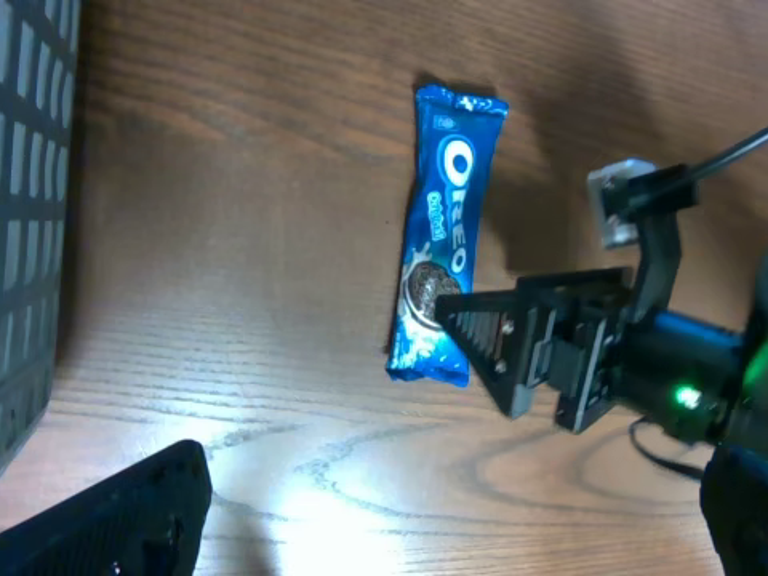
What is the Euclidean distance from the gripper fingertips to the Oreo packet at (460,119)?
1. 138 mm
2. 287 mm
2
